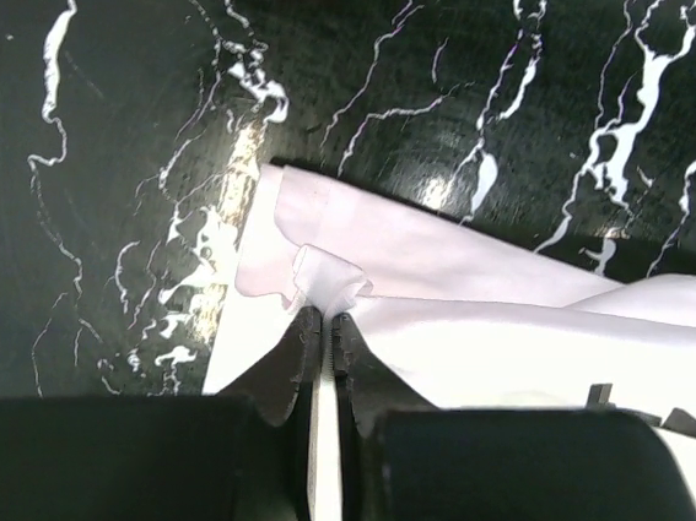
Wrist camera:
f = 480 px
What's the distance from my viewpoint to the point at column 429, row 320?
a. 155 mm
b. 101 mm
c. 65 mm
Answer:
a
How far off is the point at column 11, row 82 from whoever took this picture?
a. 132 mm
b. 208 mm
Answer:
b
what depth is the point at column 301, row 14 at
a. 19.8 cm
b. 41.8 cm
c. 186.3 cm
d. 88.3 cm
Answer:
a
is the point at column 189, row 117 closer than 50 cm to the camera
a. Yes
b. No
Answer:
a
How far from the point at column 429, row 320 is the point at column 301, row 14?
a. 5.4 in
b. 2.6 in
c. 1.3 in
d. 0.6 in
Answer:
a
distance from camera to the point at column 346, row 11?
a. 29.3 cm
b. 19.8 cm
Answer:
b
